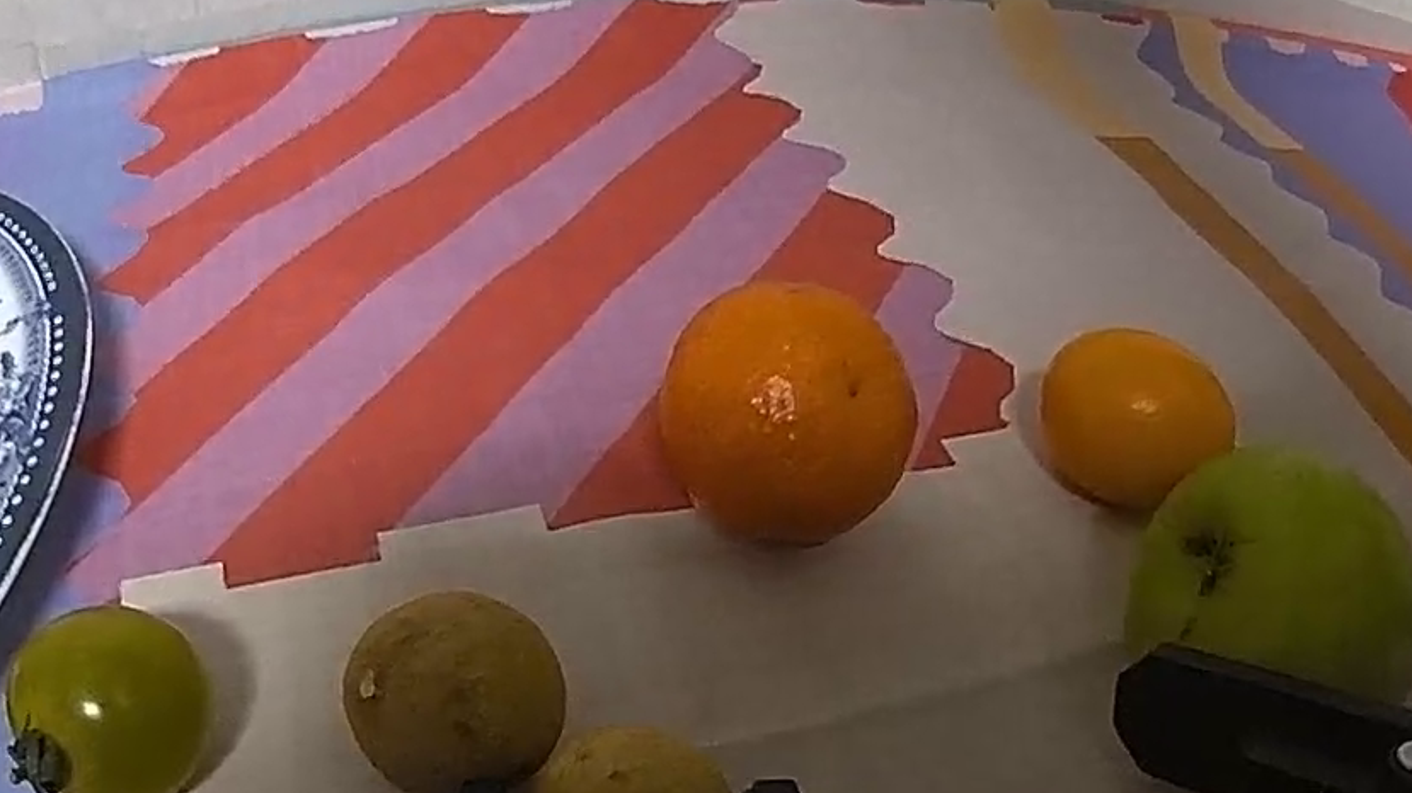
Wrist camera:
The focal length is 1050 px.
Question: If the column index for the small orange at column 786, row 407 were accidentally copied from the green apple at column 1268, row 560, would it be too large or too small, with columns numbered left to right?
Answer: Too large

Question: Moving the center of a region of interest from the green apple over to the yellow-green fruit at column 453, row 683, is the horizontal move to the left or right?
Answer: Left

Question: With a dark bar growing down from the image's top, would the green apple stay uncovered longer than the small orange at column 786, row 407?
Answer: Yes

Question: Compared with the green apple, does the small orange at column 786, row 407 have more room between it and the photo's top edge?
Answer: No

Question: If this photo were printed on thin paper and viewed through the back against a light, would the yellow-green fruit at column 453, row 683 appear to the right or left of the small orange at column 786, row 407?
Answer: Right

